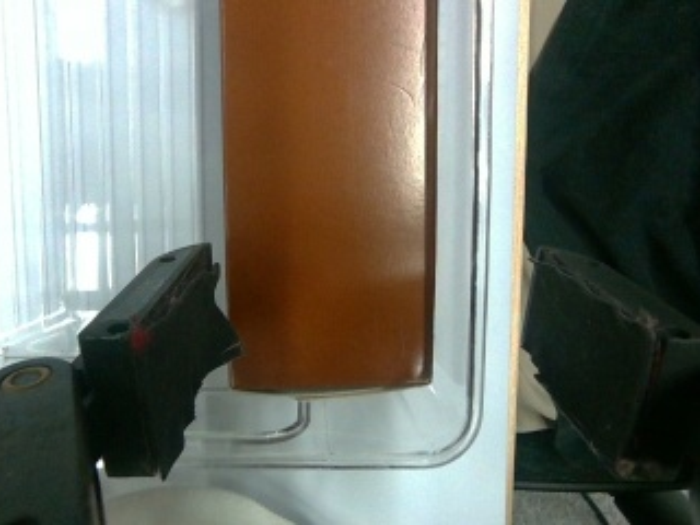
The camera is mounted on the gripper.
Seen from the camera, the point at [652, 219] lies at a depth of 25 cm.
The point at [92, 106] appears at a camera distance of 16 cm.
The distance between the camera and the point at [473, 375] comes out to 18 cm.
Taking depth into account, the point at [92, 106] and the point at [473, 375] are 17 cm apart.
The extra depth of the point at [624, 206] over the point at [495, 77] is 9 cm.
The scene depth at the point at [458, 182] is 17 cm.
